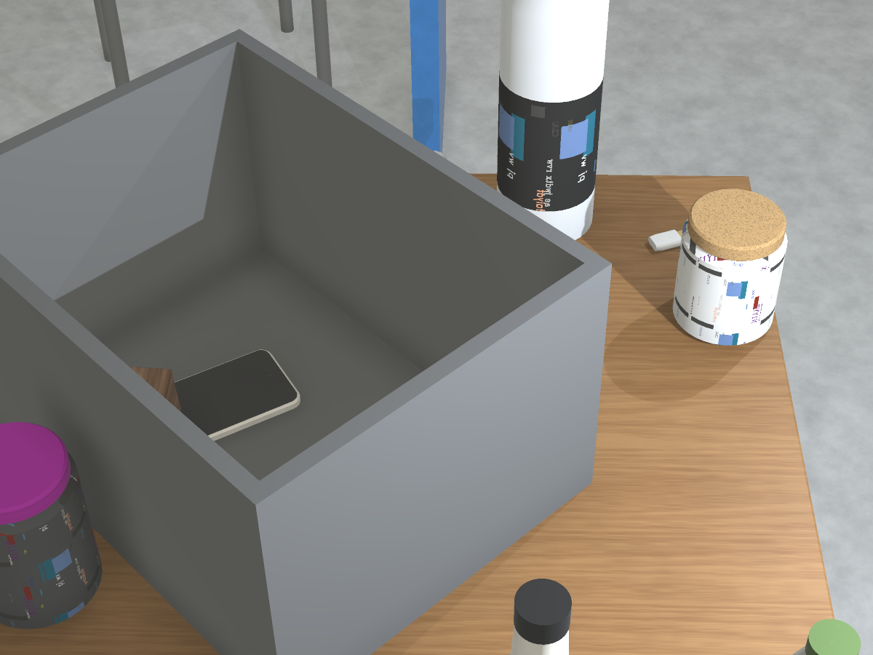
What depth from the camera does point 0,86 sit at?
3133mm

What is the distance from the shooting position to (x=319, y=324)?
1282 mm

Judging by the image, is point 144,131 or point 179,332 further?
point 179,332

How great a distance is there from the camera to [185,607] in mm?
1052

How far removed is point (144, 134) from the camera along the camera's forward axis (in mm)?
1187

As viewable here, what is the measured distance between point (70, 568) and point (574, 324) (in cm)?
38.1

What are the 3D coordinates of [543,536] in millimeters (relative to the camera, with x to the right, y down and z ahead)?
(79, 154, 1119)

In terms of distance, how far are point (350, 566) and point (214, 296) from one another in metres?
0.412

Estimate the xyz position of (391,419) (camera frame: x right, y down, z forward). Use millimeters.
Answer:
(-27, 55, 912)

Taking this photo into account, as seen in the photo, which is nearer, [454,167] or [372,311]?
[454,167]

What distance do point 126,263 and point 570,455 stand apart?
40.5 centimetres

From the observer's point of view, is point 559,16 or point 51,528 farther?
point 559,16

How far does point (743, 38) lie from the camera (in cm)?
323.4

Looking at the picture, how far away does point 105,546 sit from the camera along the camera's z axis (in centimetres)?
111.5

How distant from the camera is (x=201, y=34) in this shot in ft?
10.723

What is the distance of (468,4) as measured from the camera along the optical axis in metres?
3.348

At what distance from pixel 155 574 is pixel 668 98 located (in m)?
2.211
